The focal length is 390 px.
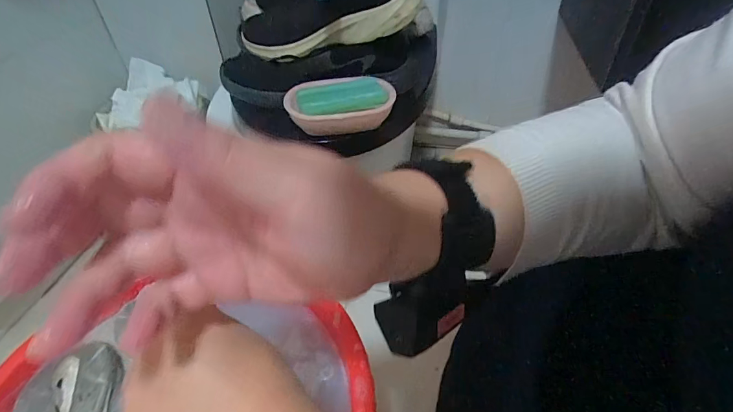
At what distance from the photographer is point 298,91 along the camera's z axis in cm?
52.2

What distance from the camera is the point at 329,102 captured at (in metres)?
0.514

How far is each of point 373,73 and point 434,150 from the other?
2.398 ft

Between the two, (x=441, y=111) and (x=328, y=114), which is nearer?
(x=328, y=114)

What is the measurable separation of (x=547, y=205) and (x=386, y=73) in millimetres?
385

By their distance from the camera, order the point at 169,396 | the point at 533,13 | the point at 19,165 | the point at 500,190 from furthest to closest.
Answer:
the point at 533,13 > the point at 19,165 > the point at 500,190 > the point at 169,396

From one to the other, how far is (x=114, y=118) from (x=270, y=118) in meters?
0.537

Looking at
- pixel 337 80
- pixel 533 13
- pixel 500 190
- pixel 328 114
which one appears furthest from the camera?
pixel 533 13

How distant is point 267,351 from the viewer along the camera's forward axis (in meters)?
0.209

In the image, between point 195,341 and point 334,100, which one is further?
point 334,100

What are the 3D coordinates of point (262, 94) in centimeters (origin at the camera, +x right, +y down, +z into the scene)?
(-14.6, -15.6, 54.8)

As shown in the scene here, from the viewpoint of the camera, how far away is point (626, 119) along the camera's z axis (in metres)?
0.247

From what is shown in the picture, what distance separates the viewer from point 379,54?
53.8 cm

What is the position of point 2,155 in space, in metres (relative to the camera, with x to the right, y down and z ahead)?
(-0.937, -0.131, 1.003)

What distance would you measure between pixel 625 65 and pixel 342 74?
1.597 ft

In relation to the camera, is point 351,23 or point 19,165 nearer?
point 351,23

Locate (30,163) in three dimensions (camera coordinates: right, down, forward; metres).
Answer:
(-0.887, -0.112, 1.028)

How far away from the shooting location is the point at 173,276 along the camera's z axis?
0.173 meters

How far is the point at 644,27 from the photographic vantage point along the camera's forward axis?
0.628 m

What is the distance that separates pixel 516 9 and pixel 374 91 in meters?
1.122

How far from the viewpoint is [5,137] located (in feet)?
3.247

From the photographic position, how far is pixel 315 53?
0.537m

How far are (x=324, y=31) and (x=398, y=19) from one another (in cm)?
9.9
